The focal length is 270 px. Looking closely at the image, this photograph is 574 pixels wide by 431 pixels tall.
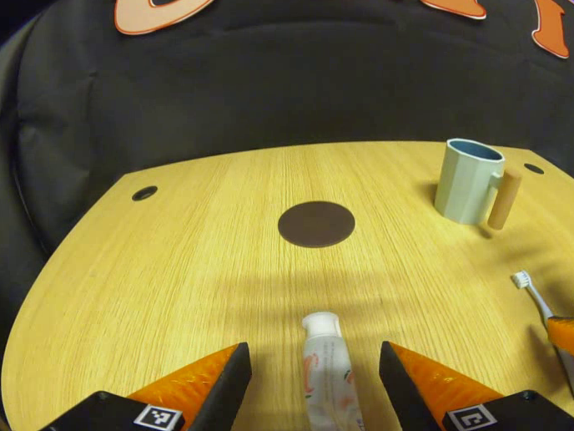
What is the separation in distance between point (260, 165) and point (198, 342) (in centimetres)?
33.2

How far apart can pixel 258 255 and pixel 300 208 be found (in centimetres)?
9.1

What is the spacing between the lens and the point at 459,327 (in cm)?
16.0

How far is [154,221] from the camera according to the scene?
342mm

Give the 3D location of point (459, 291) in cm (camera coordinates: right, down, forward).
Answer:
(15.0, 7.2, 18.9)

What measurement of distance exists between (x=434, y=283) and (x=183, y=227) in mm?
289

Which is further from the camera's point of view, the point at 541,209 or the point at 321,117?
the point at 321,117

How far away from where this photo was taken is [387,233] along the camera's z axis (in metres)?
0.265

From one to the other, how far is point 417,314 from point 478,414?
0.141m

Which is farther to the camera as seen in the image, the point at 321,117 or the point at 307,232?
the point at 321,117

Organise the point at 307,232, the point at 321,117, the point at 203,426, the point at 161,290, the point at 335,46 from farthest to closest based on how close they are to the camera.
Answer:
the point at 321,117 > the point at 335,46 > the point at 307,232 > the point at 161,290 > the point at 203,426

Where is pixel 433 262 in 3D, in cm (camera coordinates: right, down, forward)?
(13.8, 4.8, 22.1)

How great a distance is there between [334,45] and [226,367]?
0.485m

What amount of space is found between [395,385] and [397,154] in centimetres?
41.8

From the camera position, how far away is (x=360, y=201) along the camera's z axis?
0.318 metres

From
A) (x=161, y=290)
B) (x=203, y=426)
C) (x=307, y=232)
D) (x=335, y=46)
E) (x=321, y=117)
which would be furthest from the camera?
(x=321, y=117)

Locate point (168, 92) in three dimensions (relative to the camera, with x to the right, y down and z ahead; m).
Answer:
(-0.222, -0.261, 0.409)

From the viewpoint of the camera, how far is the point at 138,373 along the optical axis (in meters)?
0.158

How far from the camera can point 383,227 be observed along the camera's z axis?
273 millimetres

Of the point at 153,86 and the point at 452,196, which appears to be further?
the point at 153,86

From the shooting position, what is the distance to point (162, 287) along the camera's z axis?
0.781ft

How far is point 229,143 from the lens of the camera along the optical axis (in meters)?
0.496

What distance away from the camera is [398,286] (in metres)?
0.205
